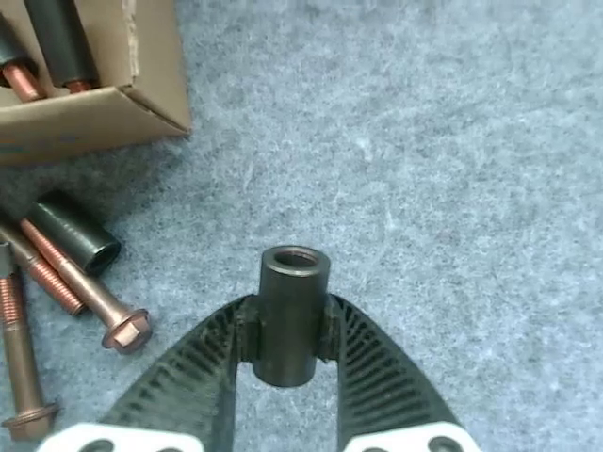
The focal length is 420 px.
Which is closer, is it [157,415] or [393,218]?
[157,415]

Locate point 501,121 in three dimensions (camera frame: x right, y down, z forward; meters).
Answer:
(0.074, -0.041, 0.166)

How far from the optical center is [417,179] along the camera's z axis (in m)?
0.169

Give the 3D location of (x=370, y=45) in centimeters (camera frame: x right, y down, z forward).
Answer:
(2.4, -7.3, 17.3)

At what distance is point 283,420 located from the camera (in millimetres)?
171

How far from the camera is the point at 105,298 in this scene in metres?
0.173

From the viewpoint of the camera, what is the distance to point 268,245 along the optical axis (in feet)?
0.571

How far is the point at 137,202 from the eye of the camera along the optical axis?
0.596ft

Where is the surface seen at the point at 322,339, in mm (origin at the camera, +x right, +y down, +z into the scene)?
(3, 29, 111)

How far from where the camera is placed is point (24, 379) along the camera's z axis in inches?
6.89

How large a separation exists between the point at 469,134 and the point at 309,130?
63 millimetres

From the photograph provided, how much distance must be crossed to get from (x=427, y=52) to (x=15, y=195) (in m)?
0.186

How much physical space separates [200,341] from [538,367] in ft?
0.426

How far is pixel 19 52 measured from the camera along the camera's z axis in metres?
0.175

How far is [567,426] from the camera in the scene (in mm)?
159

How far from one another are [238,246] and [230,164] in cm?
3.4

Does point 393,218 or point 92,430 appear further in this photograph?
point 393,218

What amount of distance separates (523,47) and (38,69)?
7.98 inches

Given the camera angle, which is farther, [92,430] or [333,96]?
[333,96]

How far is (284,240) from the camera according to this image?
173 millimetres

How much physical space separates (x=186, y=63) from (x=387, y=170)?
97 mm
